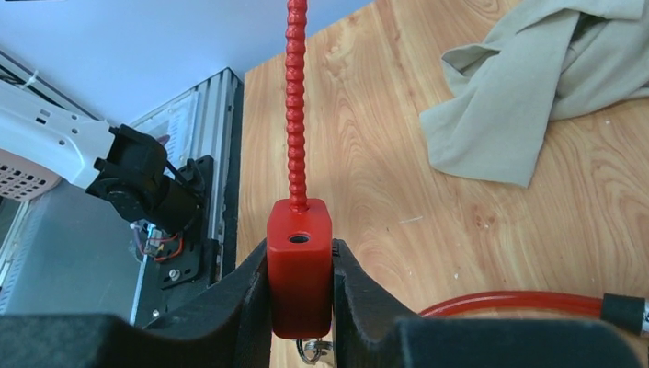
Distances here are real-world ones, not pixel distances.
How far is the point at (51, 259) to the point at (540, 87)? Roughly 77.5 cm.
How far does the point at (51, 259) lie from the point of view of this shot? Somewhere near 67.8 cm.
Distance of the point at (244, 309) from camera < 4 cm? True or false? false
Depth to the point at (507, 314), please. I'd say 29.7 cm.
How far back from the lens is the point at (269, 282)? Its depth is about 11.4 cm.
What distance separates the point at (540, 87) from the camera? 34.1 cm.
